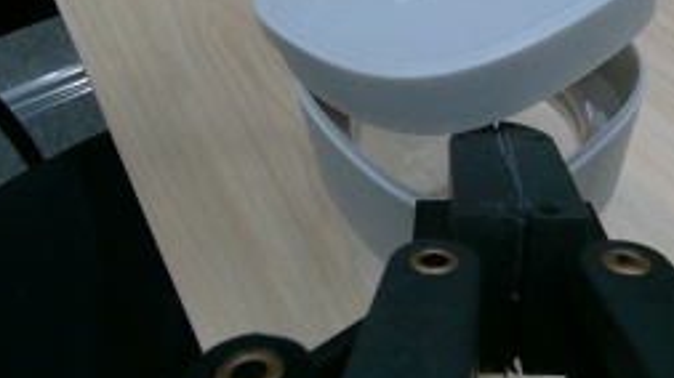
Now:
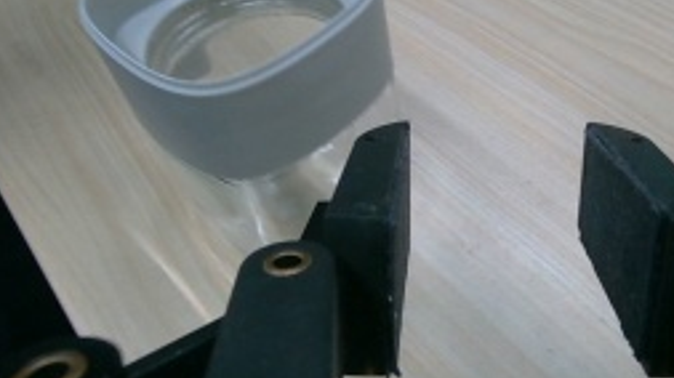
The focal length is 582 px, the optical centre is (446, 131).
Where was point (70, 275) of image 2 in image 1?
[215, 330]
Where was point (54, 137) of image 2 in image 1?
[200, 164]
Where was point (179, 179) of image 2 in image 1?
[329, 231]
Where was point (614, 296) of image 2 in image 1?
on the gripper
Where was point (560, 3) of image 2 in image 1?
out of view
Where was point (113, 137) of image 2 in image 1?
[259, 171]
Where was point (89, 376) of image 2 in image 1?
on the gripper
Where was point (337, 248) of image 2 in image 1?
on the gripper
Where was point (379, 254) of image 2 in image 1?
on the gripper
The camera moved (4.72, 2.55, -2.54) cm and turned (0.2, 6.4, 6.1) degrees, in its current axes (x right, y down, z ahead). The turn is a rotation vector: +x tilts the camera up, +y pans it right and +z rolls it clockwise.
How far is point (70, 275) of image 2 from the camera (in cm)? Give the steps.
Same point in image 1: (215, 330)
Lens distortion: small
With the camera's turn undone = (215, 330) rotated by (-0.2, -6.4, -6.1) degrees = (160, 371)
Parallax in y = 371 - 275 = 96 px
Pixels from centre = 371 - 131 = 240 px
Depth = (focal length * move down - pixels from centre * move ahead) / parallax = (582 * 2.55 - 240 * (-2.54)) / 96 = (1484.1 - (-609.6)) / 96 = 2093.7 / 96 = 21.8 cm
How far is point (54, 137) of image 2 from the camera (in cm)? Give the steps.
Same point in image 1: (200, 164)
Lens distortion: small
With the camera's turn undone = (200, 164) rotated by (-0.2, -6.4, -6.1) degrees = (125, 199)
Parallax in x = 125 - 54 = 71 px
Pixels from centre = 125 - 446 = -321 px
Depth = (focal length * move right - pixels from centre * move ahead) / parallax = (582 * 4.72 - (-321) * (-2.54)) / 71 = (2747.04 - 815.34) / 71 = 1931.7 / 71 = 27.2 cm
